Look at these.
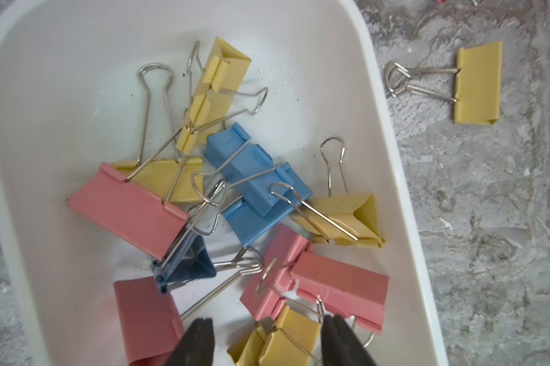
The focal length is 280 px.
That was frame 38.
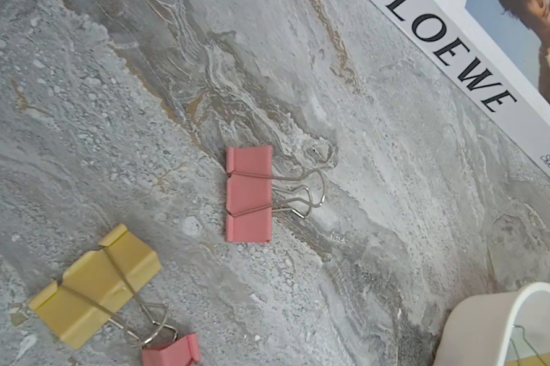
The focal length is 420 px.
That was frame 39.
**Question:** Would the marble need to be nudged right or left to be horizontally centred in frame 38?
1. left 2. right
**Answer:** 1.

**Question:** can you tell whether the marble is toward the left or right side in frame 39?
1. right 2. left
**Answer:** 2.

